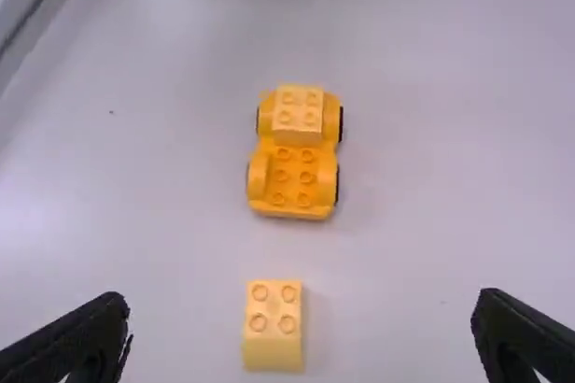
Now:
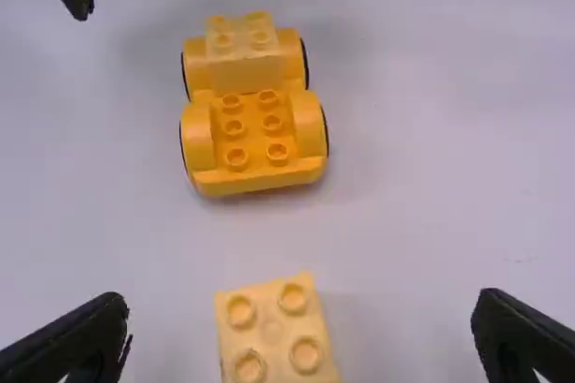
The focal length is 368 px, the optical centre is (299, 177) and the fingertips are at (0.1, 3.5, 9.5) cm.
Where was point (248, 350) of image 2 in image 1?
[260, 313]
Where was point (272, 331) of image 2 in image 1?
[273, 306]
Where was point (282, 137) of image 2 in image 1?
[309, 188]
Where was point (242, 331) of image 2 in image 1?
[259, 301]
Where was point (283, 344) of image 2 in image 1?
[277, 315]
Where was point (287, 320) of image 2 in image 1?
[282, 303]
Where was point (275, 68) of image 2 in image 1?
[315, 137]
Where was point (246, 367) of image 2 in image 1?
[257, 320]
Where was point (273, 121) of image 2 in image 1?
[306, 176]
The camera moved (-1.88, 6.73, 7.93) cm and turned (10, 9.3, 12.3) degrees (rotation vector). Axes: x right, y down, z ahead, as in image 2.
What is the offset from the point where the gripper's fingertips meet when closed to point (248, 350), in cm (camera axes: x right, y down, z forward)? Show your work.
In image 1: (260, 313)
Lens distortion: small
Corrected for the turn = (260, 313) rotated by (-10, -9.3, -12.3) degrees = (233, 409)
Shift in y = 409 − 350 = 59 px
Pixels from centre = 409 − 177 = 232 px
Depth = (focal length × move down − pixels from centre × move ahead) ÷ shift = (368 × 6.73 − 232 × 7.93) ÷ 59 = (2476.64 − 1839.76) ÷ 59 = 636.88 ÷ 59 = 10.8 cm
Right of the camera = (x − centre x) × depth ÷ focal length = (248 − 299) × 10.8 ÷ 368 = -1.5 cm
Down from the camera = (y − centre y) × depth ÷ focal length = (350 − 177) × 10.8 ÷ 368 = 5.1 cm
From the fingertips = (right, down, depth) − fingertips = (-1.5, 5.1, 10.8) − (0.1, 3.5, 9.5) = (-1.6, 1.6, 1.3) cm
Would the fingertips close on that exact spot? no
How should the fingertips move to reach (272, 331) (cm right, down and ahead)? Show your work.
In image 1: (273, 306)
Lens distortion: small
Corrected for the turn = (273, 306) rotated by (-10, -9.3, -12.3) degrees = (246, 397)
Shift in y = 397 − 331 = 66 px
Pixels from centre = 397 − 177 = 220 px
Depth = (focal length × move down − pixels from centre × move ahead) ÷ shift = (368 × 6.73 − 220 × 7.93) ÷ 66 = (2476.64 − 1744.6) ÷ 66 = 732.04 ÷ 66 = 11.1 cm
Right of the camera = (x − centre x) × depth ÷ focal length = (272 − 299) × 11.1 ÷ 368 = -0.8 cm
Down from the camera = (y − centre y) × depth ÷ focal length = (331 − 177) × 11.1 ÷ 368 = 4.6 cm
From the fingertips = (right, down, depth) − fingertips = (-0.8, 4.6, 11.1) − (0.1, 3.5, 9.5) = (-0.9, 1.1, 1.6) cm
Would the fingertips close on that exact spot? no
